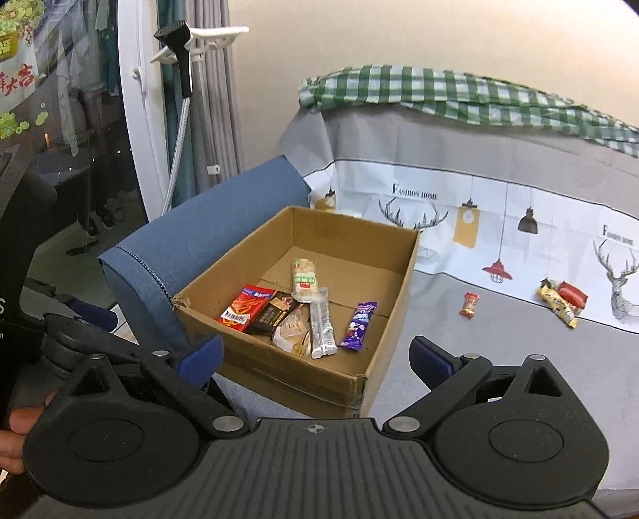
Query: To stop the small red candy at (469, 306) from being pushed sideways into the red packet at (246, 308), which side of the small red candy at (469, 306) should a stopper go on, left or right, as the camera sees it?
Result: Left.
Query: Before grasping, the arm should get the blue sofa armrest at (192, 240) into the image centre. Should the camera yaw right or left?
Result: Left.
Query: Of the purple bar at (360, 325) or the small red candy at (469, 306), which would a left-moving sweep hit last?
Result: The purple bar.
